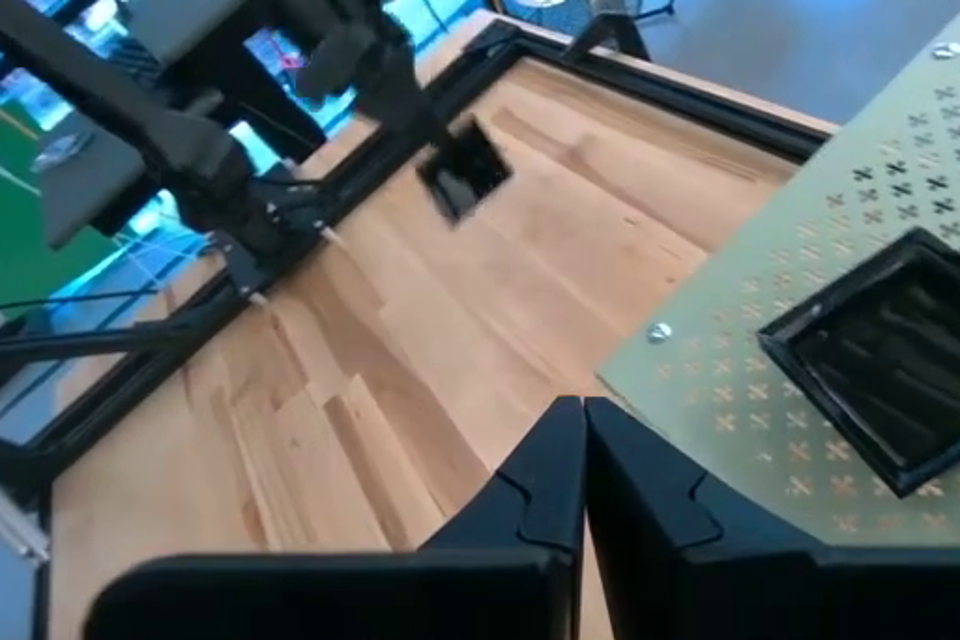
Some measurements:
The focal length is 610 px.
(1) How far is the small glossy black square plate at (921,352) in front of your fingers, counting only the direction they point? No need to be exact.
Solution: ~7 cm
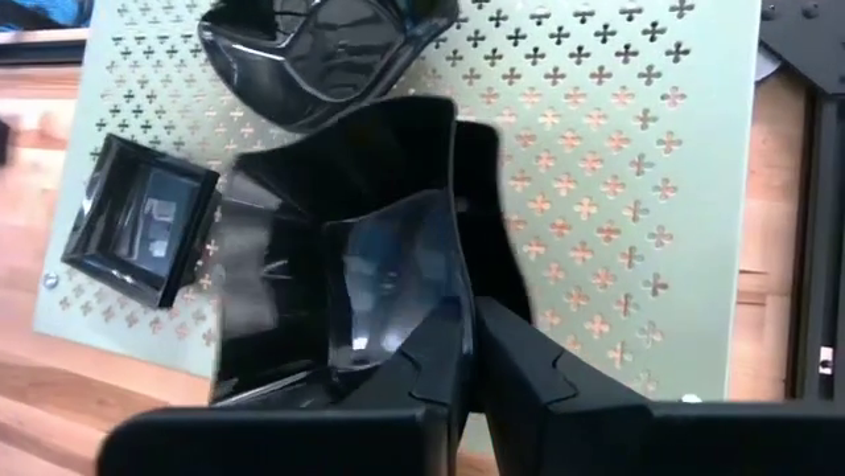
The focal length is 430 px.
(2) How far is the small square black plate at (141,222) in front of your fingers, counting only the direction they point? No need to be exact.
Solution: ~9 cm
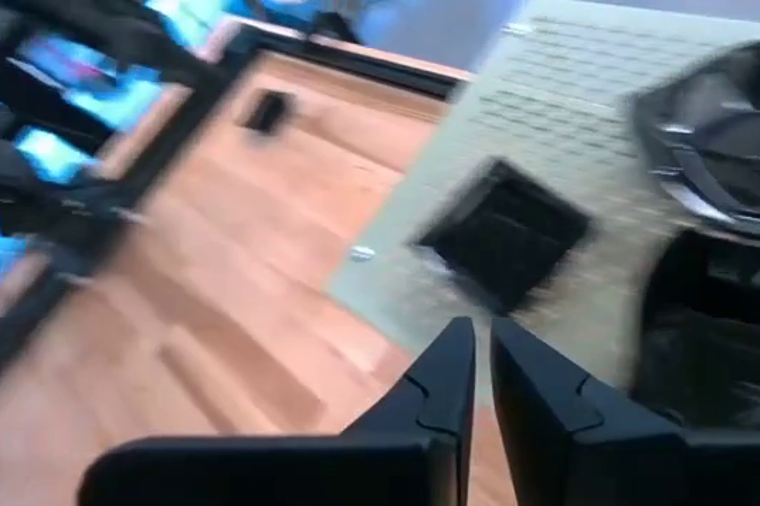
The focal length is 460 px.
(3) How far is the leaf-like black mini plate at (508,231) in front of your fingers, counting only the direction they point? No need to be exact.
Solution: ~11 cm
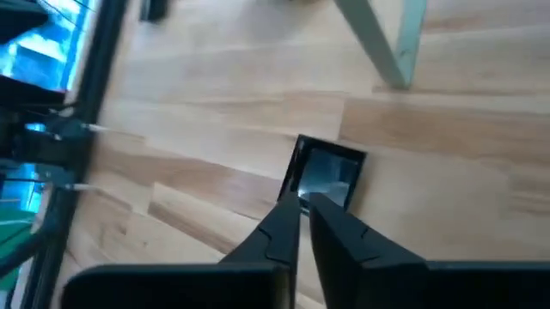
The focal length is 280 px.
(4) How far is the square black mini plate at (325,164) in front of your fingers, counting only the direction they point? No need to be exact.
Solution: ~12 cm
